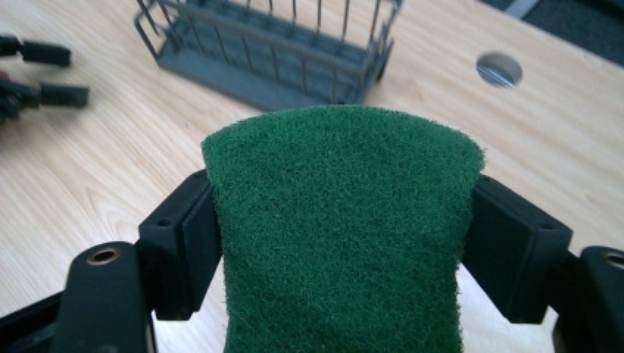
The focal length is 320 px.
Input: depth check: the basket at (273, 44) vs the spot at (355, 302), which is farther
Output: the basket at (273, 44)
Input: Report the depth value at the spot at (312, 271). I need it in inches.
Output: around 3.2 in
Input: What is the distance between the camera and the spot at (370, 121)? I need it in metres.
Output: around 0.085 m
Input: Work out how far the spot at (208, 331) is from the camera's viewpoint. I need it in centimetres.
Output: around 24.5 cm
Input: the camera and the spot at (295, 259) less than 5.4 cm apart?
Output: no
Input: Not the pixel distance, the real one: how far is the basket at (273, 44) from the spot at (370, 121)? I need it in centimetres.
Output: around 17.9 cm
